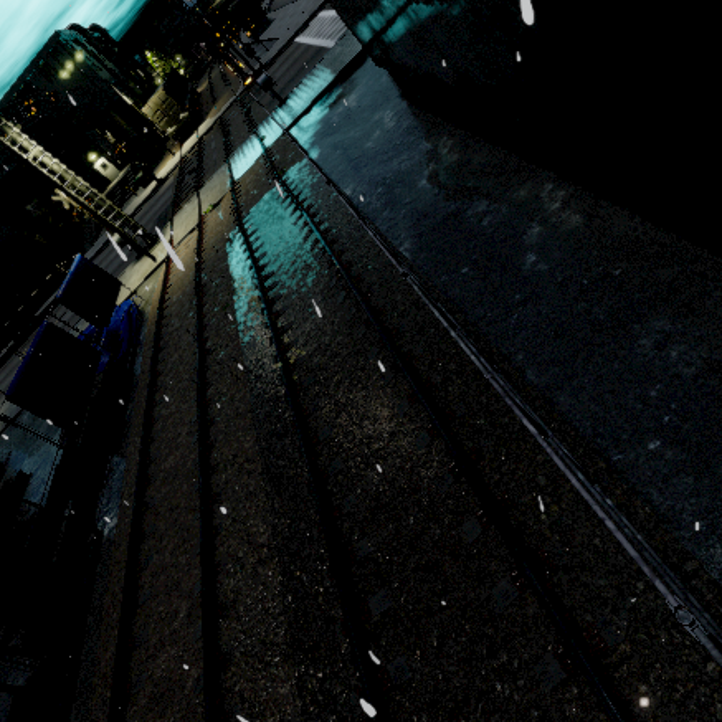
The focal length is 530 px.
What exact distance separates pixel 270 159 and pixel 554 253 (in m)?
16.2

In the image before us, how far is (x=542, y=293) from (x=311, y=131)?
1560 centimetres

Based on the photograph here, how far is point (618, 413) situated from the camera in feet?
19.8

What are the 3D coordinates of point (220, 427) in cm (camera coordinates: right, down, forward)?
(-298, 137, 1122)

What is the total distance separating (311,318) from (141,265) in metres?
19.5

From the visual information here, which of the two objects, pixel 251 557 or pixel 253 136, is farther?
pixel 253 136

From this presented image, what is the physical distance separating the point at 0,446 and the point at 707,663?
29.5 meters

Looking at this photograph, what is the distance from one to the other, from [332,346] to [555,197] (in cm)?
471

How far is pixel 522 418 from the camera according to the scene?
384cm

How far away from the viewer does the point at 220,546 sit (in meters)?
8.84

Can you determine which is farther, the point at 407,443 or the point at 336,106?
the point at 336,106

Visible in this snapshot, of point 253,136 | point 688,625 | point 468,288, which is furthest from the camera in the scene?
point 253,136

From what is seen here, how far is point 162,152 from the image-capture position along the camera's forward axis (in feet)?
174

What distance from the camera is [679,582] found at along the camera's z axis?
176 inches

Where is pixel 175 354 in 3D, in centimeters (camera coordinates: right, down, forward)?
(-554, -24, 1573)

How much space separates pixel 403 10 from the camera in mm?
9685

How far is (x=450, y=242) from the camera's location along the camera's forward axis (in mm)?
10143

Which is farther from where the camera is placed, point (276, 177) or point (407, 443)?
point (276, 177)

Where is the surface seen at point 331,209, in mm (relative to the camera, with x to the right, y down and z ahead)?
(-802, -4145, 14134)

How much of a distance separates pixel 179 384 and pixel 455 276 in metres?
8.43

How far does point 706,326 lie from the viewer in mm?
5967

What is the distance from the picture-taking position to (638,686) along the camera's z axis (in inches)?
167

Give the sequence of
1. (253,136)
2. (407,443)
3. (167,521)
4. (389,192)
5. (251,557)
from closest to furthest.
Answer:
(407,443) → (251,557) → (167,521) → (389,192) → (253,136)
